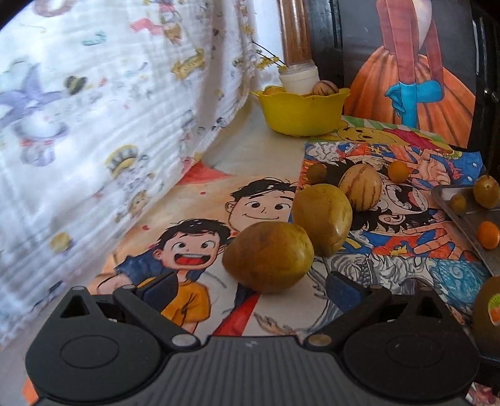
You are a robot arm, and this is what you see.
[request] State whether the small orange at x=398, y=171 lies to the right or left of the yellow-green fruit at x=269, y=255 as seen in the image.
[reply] right
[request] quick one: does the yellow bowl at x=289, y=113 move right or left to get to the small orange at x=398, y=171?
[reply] right
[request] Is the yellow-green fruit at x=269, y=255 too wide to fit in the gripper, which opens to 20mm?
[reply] Yes
